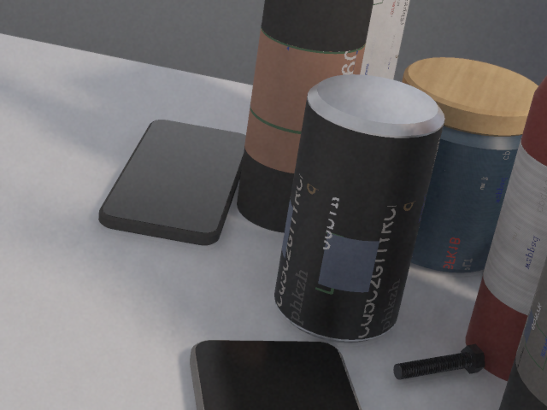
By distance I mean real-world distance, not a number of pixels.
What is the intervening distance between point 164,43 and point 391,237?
2616 mm

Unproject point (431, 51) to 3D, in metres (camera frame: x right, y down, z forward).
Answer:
(0.515, -0.501, 3.303)

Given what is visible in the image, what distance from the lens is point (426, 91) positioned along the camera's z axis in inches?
21.66

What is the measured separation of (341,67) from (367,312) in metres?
0.140

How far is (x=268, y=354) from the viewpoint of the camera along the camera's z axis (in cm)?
48.0

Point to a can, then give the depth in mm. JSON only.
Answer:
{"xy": [355, 205], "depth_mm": 469}

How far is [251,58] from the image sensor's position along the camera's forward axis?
9.894ft

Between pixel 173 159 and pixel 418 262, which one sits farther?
pixel 173 159

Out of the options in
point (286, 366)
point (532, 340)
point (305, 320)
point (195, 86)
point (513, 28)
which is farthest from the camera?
point (513, 28)

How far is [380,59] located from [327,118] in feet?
0.719

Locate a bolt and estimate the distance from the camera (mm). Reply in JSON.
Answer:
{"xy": [443, 364], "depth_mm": 492}

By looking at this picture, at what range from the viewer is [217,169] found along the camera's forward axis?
2.110 ft

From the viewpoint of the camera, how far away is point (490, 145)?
0.544 meters

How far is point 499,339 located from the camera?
496 millimetres

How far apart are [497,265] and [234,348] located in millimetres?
133

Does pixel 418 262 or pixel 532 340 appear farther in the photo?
pixel 418 262

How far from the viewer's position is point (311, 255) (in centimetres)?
49.0

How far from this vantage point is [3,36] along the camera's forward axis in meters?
0.818

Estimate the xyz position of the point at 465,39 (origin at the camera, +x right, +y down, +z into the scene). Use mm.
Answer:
(657, -567, 3465)
